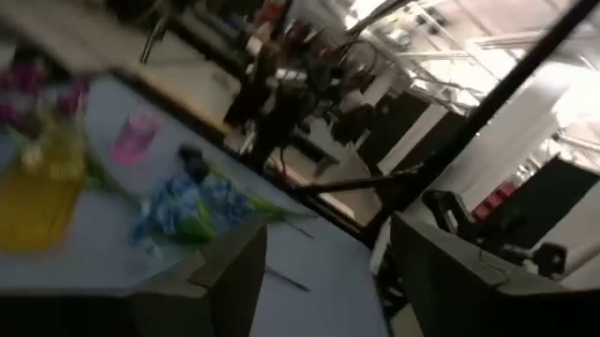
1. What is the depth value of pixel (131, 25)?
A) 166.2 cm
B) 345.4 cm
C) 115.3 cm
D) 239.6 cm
B
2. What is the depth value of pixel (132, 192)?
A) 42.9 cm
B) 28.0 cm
A
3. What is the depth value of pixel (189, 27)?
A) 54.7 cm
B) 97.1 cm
B
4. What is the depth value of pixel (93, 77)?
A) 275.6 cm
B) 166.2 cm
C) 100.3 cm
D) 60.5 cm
D
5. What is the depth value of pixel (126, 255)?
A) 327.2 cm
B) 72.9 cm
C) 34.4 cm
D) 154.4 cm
C
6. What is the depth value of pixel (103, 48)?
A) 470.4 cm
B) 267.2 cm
B
